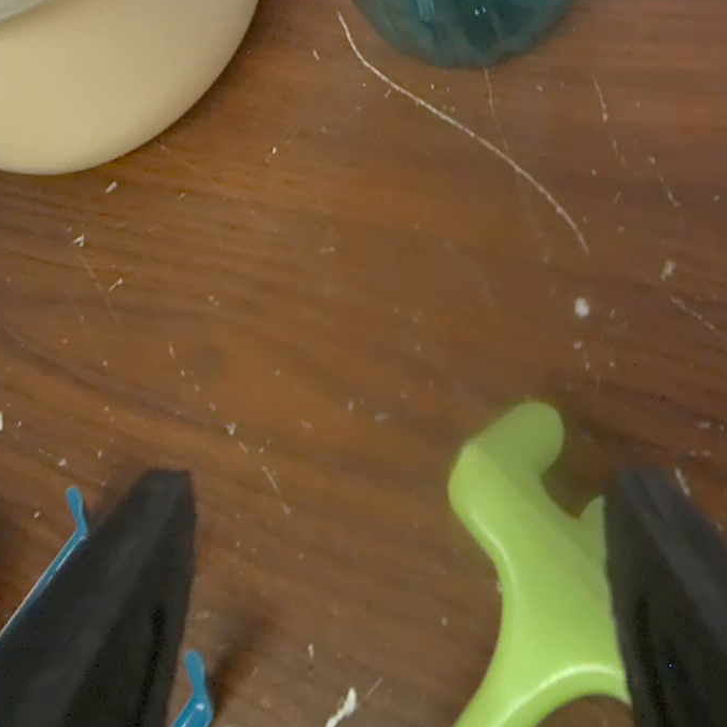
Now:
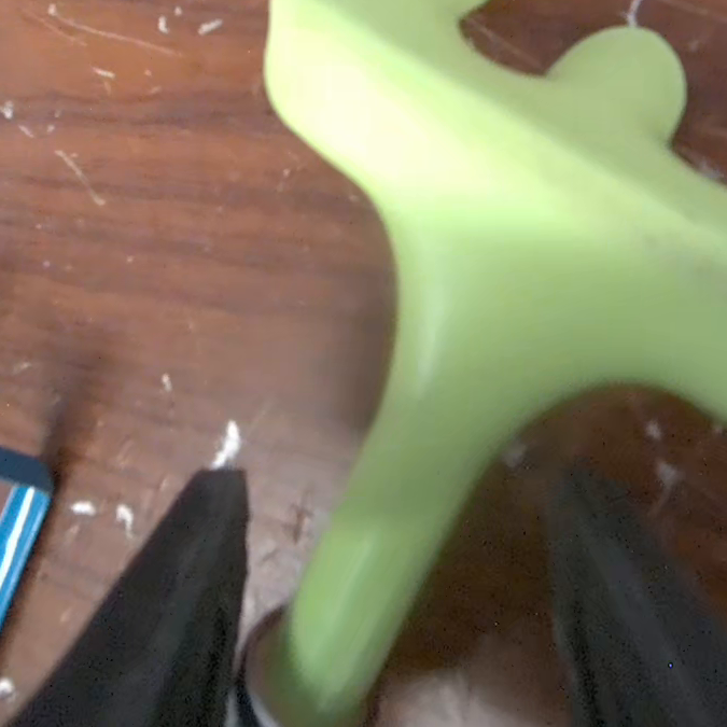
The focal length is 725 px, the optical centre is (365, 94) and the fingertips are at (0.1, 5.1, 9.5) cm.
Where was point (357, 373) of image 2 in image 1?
[442, 672]
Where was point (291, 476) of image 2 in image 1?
out of view
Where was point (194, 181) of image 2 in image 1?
[353, 514]
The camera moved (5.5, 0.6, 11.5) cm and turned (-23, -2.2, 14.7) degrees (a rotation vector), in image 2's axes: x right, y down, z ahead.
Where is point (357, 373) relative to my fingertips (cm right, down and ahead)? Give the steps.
Same point in image 1: (442, 672)
Lens distortion: small
With the camera's turn undone = (442, 672) rotated by (23, 2.2, -14.7) degrees = (539, 268)
Shift in x = 539 - 357 = 182 px
Pixels from centre = 539 - 365 = 174 px
Depth = (focal length * move right - pixels from centre * move ahead) / shift = (725 * 5.5 - 174 * 11.5) / 182 = (3987.5 - 2001) / 182 = 1986.5 / 182 = 10.9 cm
Right of the camera: about -0.1 cm
Down from the camera: about 3.9 cm
From the fingertips = (right, down, depth) - fingertips = (-0.1, 3.9, 10.9) - (0.1, 5.1, 9.5) = (-0.2, -1.2, 1.4) cm
Would closing now pinch that exact spot? no
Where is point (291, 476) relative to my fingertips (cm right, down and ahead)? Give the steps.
Same point in image 1: out of view, so can't triangulate
Depth: about 11.6 cm
Right of the camera: about -1.2 cm
Down from the camera: about 5.7 cm
From the fingertips = (right, down, depth) - fingertips = (-1.2, 5.7, 11.6) - (0.1, 5.1, 9.5) = (-1.3, 0.6, 2.1) cm
Would closing now pinch that exact spot? no
